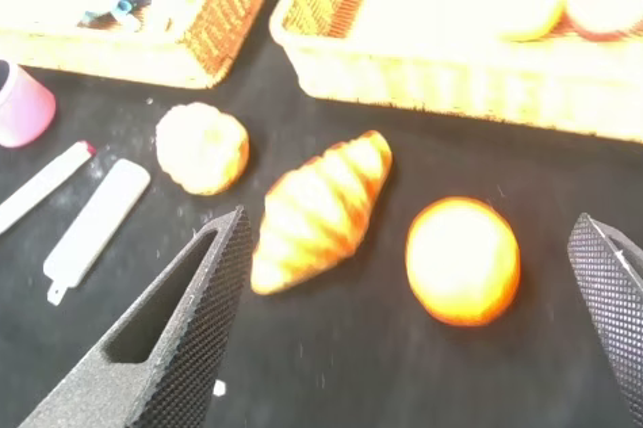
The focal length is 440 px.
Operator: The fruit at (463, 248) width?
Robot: Approximately 0.068 m.
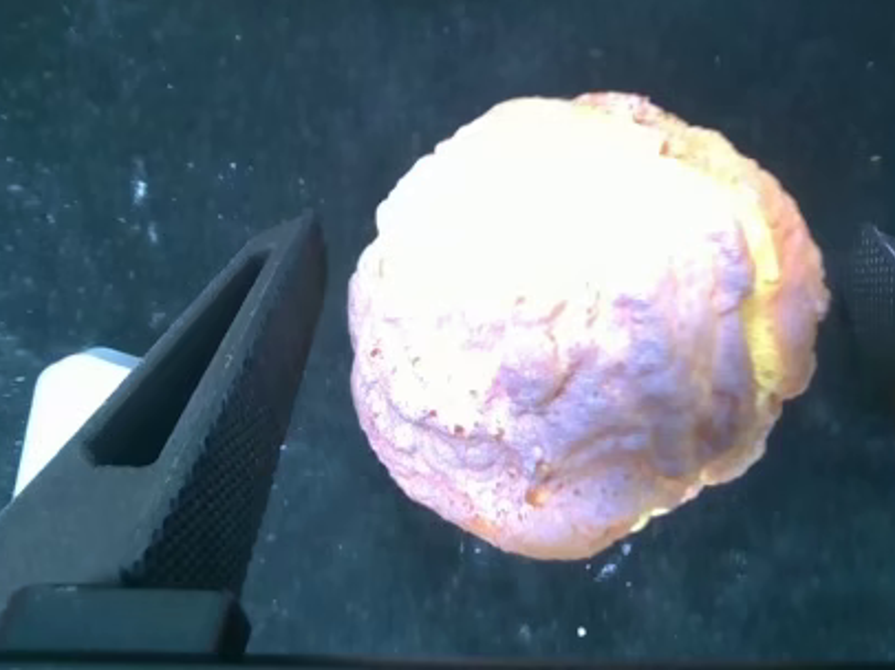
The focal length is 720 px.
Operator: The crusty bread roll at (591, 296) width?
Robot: Approximately 0.072 m.
